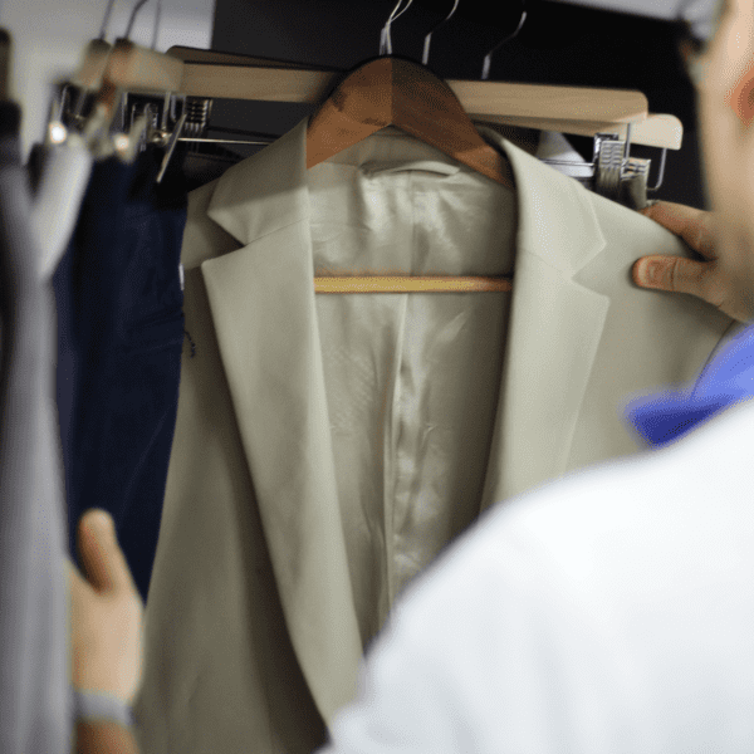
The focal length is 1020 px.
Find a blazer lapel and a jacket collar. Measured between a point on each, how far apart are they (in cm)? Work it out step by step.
Blazer lapel: at (287, 406), depth ≈ 72.9 cm
Jacket collar: at (290, 200), depth ≈ 73.3 cm
Difference across the image ≈ 14.8 cm
Depth difference = 73.3 - 72.9 = 0.4 cm
Total distance = sqrt(difference across the image^2 + depth difference^2) = sqrt(14.8^2 + 0.4^2) = 14.8 cm
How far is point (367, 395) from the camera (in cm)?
79.0
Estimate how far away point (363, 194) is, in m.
0.770
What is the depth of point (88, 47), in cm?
62.3
